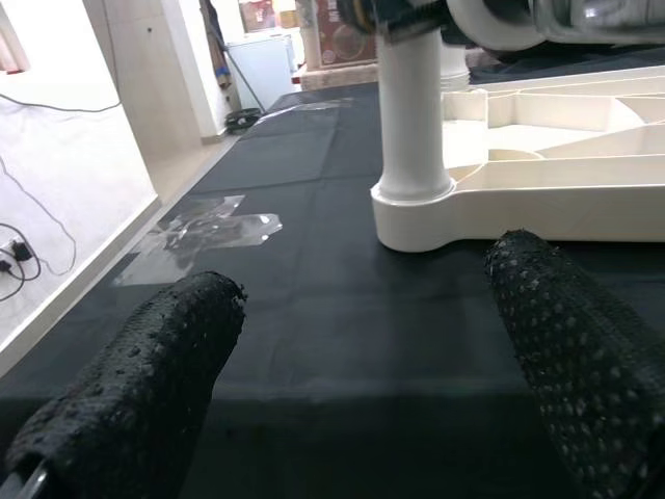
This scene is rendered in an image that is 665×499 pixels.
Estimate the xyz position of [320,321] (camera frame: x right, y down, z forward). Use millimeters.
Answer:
(-12, 42, 229)

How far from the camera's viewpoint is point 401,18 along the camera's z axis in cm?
20.9

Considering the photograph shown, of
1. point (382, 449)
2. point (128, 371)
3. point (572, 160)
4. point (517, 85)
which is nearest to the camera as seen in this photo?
point (128, 371)

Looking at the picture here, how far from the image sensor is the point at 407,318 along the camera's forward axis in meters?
0.221

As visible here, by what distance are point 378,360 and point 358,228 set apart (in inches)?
5.37

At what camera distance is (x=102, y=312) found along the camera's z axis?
26.6 centimetres

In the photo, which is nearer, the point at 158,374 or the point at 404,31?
the point at 158,374

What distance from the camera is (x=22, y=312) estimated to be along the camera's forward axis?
4.742ft

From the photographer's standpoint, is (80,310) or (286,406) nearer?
(286,406)

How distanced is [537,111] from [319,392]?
0.383 metres

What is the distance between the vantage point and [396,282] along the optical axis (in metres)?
0.250

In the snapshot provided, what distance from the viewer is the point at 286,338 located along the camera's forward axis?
0.219m

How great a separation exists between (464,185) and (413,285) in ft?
0.261

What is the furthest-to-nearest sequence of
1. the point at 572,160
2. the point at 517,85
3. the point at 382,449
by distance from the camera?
the point at 517,85, the point at 572,160, the point at 382,449

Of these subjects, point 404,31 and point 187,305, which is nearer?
point 187,305

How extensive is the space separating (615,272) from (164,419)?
244 mm

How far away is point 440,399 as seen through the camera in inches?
7.06

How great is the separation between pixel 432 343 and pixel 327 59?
116.2cm

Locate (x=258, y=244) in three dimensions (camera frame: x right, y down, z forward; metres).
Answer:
(-0.062, 0.001, 0.316)

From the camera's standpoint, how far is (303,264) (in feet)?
0.926

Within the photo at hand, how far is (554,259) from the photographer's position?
3.29 inches

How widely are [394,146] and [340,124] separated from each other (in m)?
0.368

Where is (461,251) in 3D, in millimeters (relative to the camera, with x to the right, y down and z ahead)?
(76, 5, 270)
